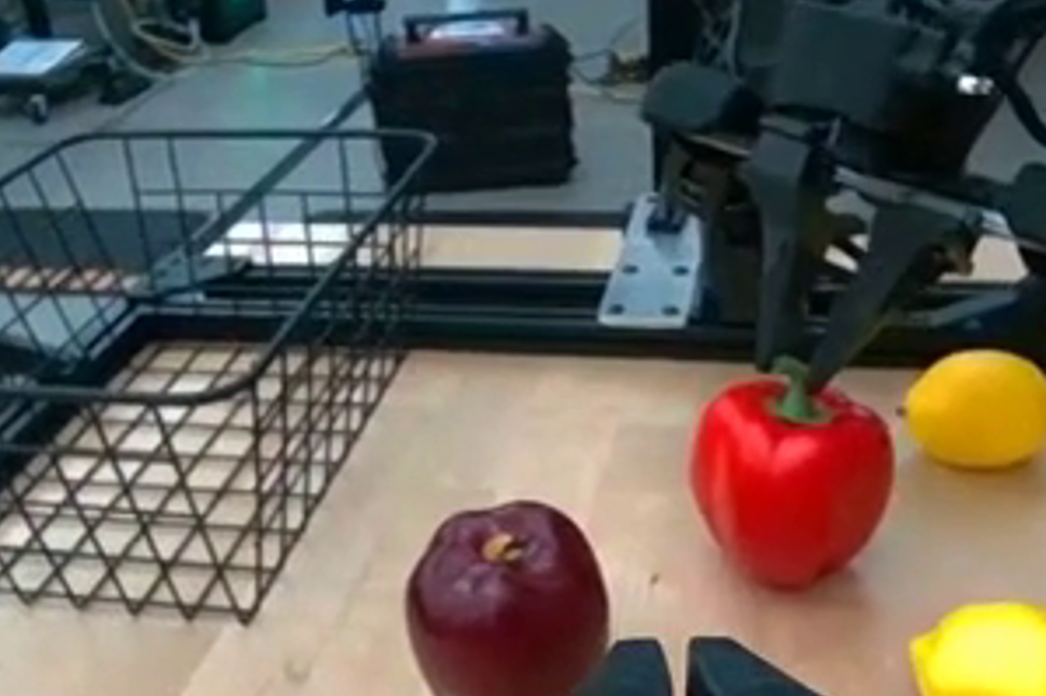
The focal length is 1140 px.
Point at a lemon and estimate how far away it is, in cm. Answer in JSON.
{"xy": [1023, 690], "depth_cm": 37.2}
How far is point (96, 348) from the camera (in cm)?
64.7
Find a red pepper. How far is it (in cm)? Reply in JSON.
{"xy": [788, 445], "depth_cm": 43.3}
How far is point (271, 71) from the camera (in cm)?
447.9
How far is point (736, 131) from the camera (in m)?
0.451
